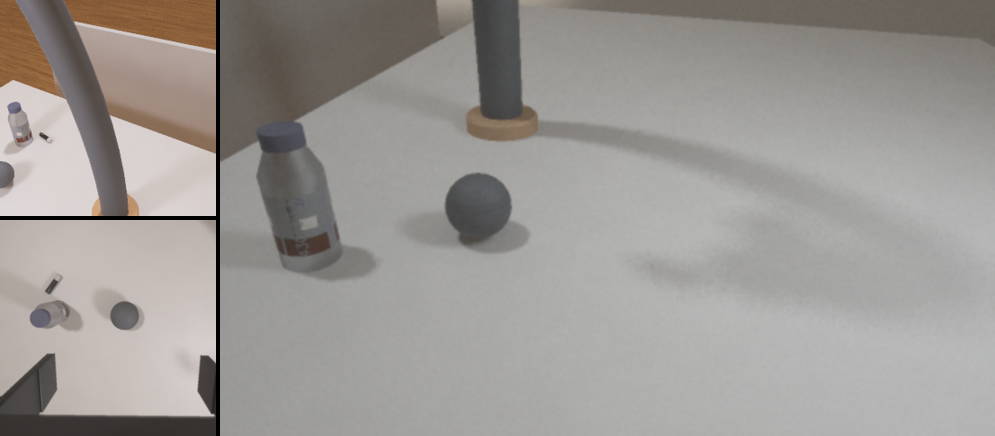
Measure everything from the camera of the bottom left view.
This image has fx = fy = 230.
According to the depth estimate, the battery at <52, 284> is 46.9 centimeters from the camera.
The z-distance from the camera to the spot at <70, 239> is 46.1 centimeters.
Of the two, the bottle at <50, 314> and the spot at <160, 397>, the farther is the spot at <160, 397>.
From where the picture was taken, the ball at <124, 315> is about 42.2 centimeters away.
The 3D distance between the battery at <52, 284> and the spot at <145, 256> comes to 19.2 centimeters.
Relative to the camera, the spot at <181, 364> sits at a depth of 48.9 centimeters.
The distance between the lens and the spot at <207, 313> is 46.5 centimeters.
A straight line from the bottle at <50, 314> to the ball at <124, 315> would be 13.0 centimeters long.
